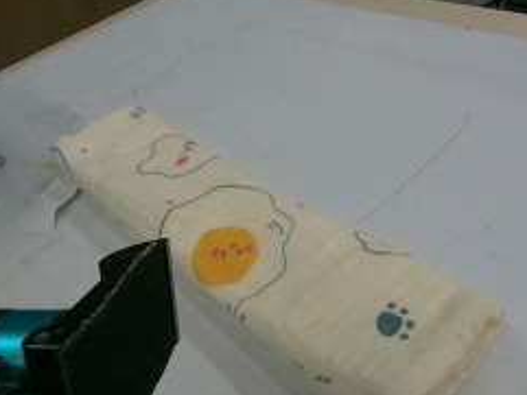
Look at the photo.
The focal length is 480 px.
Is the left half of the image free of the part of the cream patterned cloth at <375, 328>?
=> yes
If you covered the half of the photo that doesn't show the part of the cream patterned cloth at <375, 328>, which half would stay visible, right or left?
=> right
